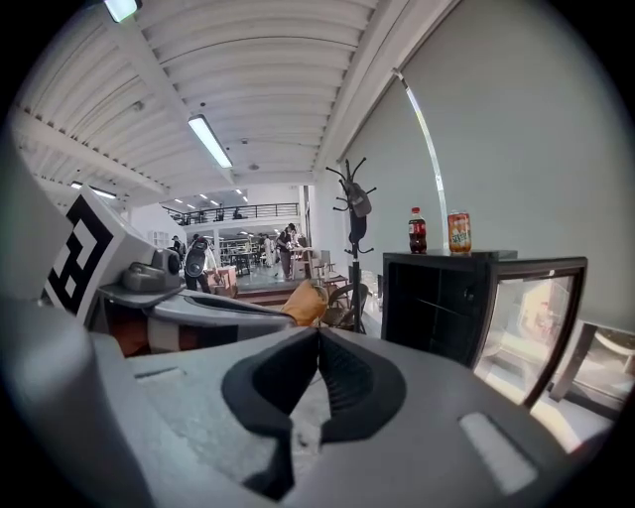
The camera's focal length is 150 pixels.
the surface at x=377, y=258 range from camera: 1.57 m
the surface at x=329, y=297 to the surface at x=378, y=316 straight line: 0.61 m
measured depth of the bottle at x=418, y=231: 0.47 m
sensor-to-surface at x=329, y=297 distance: 1.76 m
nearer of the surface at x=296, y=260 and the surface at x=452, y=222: the surface at x=452, y=222
